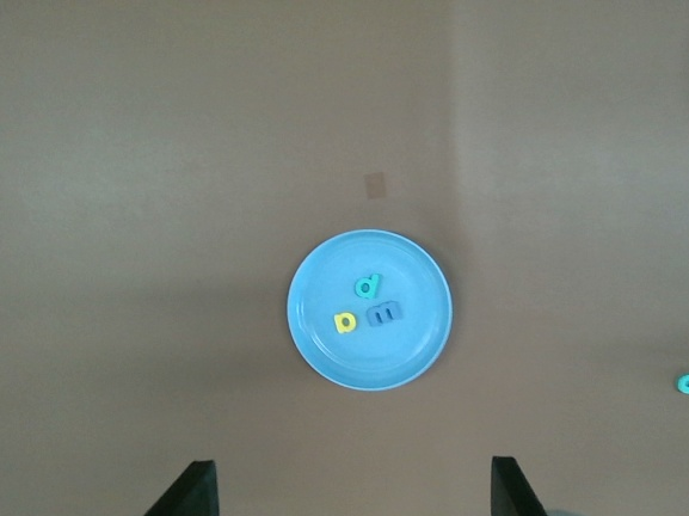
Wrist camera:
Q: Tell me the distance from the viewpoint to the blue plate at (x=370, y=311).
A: About 22.6 in.
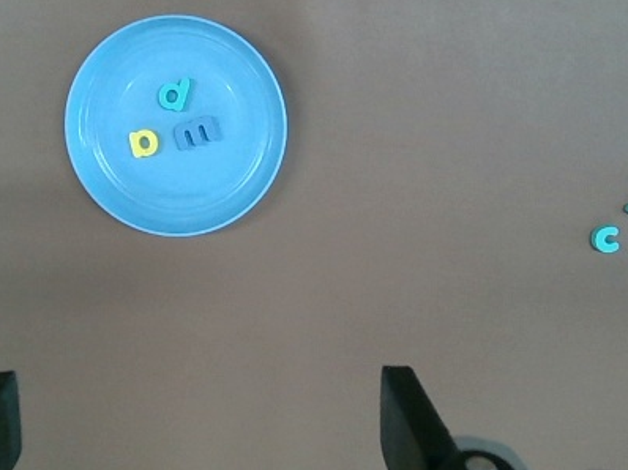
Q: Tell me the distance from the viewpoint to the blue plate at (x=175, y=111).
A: About 22.0 in.
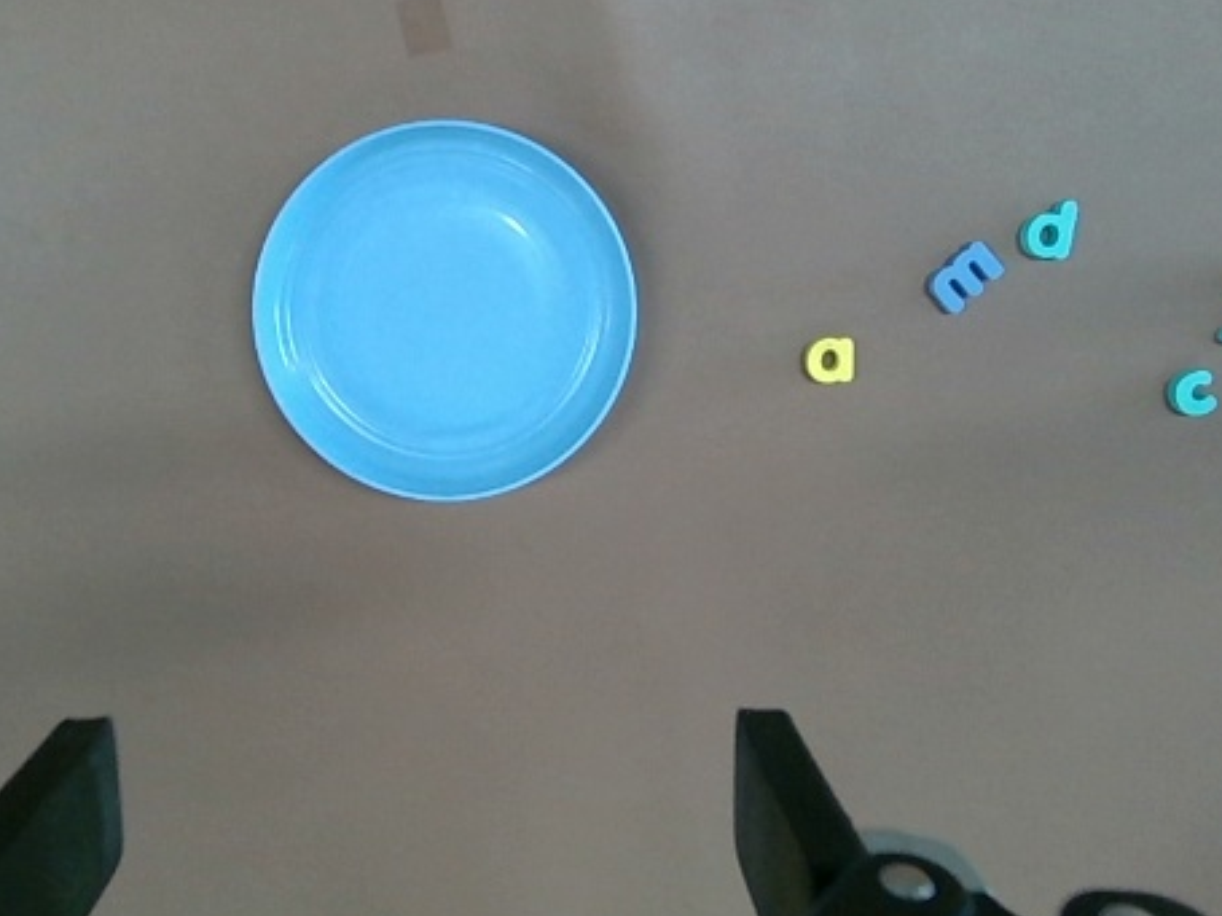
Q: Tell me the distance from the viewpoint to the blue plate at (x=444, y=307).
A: About 21.9 in.
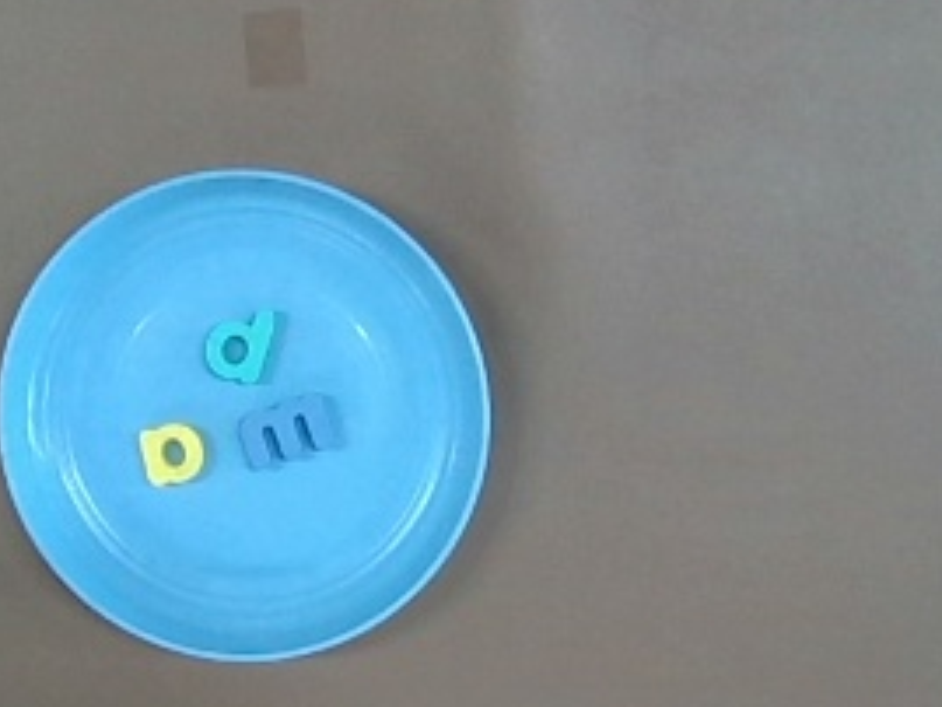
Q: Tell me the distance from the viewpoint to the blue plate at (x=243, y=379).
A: About 22.0 in.
